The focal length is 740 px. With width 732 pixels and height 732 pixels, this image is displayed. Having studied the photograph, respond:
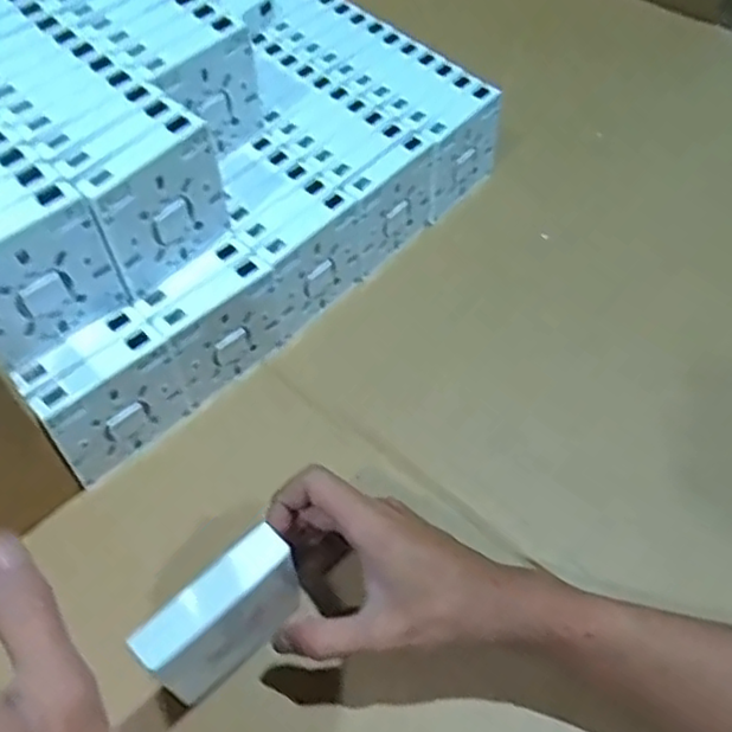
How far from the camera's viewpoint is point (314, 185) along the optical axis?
537mm

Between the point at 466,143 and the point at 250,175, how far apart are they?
0.600 ft

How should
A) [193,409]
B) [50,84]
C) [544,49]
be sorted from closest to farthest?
[50,84], [193,409], [544,49]

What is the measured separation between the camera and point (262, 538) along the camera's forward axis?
373 mm

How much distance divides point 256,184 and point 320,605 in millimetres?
298

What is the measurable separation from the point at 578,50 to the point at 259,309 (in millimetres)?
687

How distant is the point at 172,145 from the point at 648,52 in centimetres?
69.9

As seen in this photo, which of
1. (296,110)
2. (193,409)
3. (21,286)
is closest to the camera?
(21,286)

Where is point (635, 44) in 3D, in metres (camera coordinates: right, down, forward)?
(0.325, -0.388, 0.890)

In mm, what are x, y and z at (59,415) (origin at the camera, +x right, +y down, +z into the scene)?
(-178, 29, 428)

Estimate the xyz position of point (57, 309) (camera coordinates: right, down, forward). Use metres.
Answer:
(-0.183, -0.033, 0.438)

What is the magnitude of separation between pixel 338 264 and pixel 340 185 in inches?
2.36

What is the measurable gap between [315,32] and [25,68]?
26.9 centimetres

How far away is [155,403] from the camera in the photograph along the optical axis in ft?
1.592

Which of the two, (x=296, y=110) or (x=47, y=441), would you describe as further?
(x=296, y=110)

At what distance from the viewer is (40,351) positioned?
1.462ft

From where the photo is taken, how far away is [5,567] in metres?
0.252

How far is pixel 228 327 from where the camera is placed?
0.496 metres

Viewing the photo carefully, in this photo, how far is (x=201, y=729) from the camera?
401 millimetres

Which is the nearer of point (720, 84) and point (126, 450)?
point (126, 450)

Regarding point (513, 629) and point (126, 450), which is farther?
point (126, 450)

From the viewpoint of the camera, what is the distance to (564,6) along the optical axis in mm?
903

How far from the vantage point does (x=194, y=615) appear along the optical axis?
0.352 m
